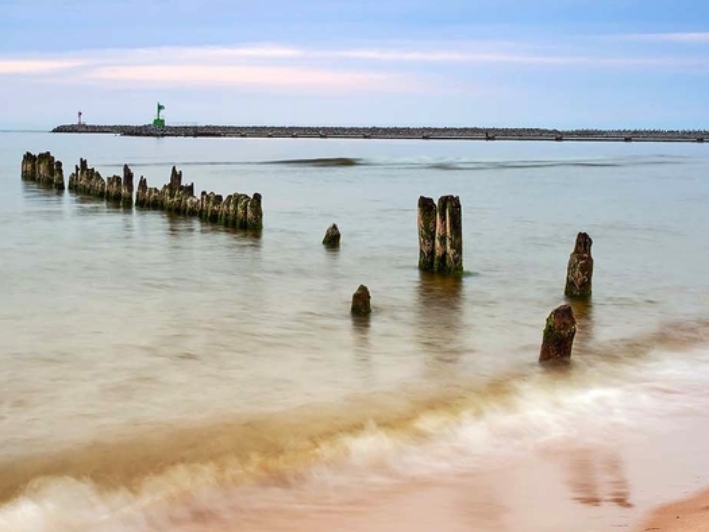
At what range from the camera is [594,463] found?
7.06 meters

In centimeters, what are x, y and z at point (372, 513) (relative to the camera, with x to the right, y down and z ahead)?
(10, 151, 607)

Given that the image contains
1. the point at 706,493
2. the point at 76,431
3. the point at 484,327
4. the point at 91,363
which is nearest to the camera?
the point at 706,493

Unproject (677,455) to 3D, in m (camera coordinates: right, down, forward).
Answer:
(2.27, 1.34, 7.20)

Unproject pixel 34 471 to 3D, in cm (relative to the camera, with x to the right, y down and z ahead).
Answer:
(-226, 146, 679)

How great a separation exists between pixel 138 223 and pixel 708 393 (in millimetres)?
18254

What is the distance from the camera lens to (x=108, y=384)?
9291 mm

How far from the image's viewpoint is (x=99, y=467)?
693cm

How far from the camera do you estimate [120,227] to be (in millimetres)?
24112

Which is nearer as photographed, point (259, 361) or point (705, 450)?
point (705, 450)

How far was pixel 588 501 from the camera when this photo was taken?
20.4 feet

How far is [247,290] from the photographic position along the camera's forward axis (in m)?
15.0

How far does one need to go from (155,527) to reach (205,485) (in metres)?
0.75

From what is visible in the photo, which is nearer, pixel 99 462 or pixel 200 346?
pixel 99 462

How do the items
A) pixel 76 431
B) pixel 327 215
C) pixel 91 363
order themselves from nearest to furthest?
1. pixel 76 431
2. pixel 91 363
3. pixel 327 215

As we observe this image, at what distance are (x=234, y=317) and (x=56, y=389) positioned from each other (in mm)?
4103

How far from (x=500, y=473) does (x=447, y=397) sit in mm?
2166

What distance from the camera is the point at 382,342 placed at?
1141 centimetres

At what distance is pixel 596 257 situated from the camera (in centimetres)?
2020

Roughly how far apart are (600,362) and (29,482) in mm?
6238

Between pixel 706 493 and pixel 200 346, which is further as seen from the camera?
pixel 200 346

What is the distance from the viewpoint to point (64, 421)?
8.00 metres

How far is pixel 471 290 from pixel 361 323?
338cm
